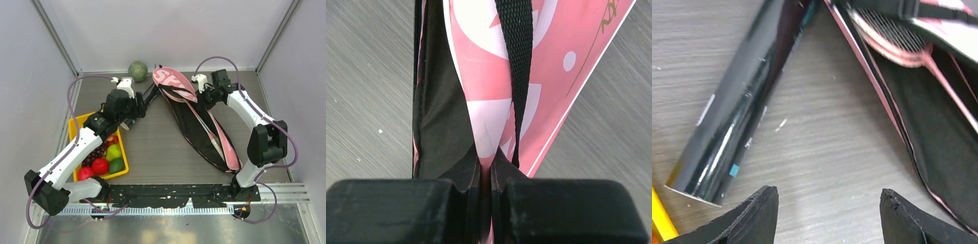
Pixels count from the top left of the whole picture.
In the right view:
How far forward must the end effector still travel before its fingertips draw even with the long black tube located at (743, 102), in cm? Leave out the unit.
18.0
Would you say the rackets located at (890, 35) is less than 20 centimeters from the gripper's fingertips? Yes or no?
No.
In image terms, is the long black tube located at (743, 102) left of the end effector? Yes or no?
Yes.
